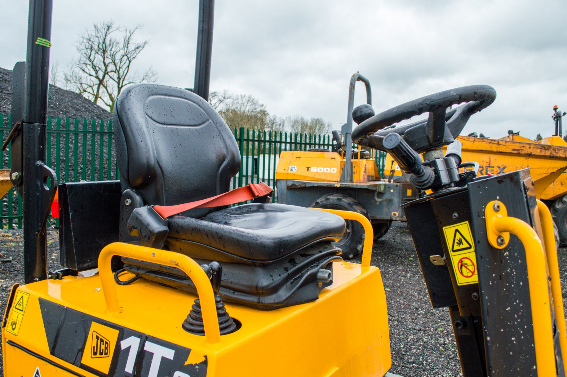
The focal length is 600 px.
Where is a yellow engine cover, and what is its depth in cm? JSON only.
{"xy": [322, 166], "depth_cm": 484.8}
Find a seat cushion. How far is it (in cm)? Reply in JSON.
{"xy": [252, 232], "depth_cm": 151.0}
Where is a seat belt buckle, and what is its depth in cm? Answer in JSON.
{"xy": [148, 227], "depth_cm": 157.6}
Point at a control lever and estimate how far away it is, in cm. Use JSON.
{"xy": [409, 161], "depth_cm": 138.0}
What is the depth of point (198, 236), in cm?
158.6
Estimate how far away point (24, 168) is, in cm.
182.1
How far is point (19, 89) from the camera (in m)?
1.804
